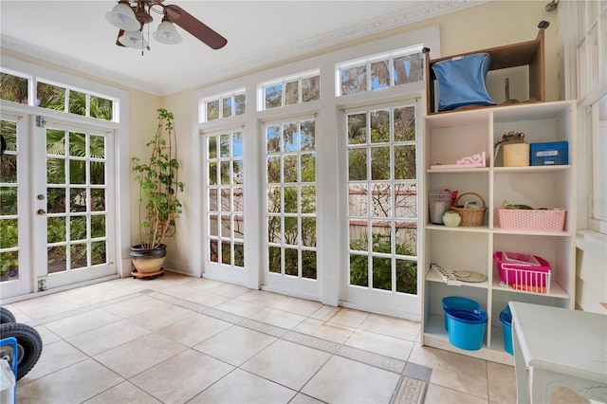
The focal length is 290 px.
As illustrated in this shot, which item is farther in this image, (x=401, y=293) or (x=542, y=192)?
(x=401, y=293)

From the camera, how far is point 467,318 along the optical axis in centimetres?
222

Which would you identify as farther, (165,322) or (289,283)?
(289,283)

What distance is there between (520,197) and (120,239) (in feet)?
14.9

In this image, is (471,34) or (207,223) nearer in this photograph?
(471,34)

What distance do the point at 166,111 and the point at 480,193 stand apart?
397 cm

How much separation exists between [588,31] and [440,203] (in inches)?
52.2

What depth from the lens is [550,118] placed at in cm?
207

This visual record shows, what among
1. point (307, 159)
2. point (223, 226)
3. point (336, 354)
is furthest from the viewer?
point (223, 226)

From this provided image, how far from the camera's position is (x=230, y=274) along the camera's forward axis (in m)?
3.79

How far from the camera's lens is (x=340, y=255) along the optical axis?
295 cm

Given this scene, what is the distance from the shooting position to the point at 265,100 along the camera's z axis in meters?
3.46

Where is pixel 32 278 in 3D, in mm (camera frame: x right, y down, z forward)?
(-3038, 857, 3256)

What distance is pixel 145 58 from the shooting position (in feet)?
11.2

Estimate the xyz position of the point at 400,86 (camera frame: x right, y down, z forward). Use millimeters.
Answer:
(860, -1019, 2566)

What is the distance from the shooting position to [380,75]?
2.74 meters

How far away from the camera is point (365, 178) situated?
285cm

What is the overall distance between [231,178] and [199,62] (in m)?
1.46

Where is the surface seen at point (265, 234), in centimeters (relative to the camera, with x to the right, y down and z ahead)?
(-46, 39, 347)

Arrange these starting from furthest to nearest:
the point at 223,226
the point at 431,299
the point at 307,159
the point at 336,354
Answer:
the point at 223,226
the point at 307,159
the point at 431,299
the point at 336,354

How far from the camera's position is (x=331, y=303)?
9.66ft

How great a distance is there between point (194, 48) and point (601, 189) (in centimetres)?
367

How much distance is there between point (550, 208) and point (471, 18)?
62.7 inches
